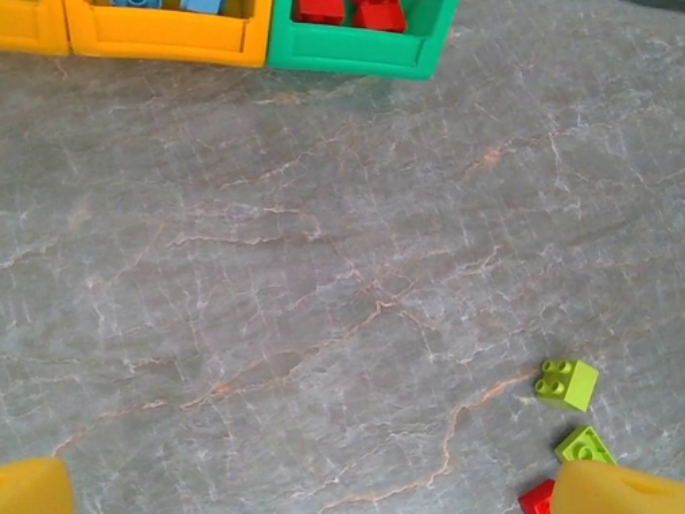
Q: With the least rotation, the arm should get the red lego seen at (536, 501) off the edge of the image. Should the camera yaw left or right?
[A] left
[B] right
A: [A]
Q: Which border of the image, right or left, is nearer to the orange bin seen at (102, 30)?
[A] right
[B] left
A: [B]
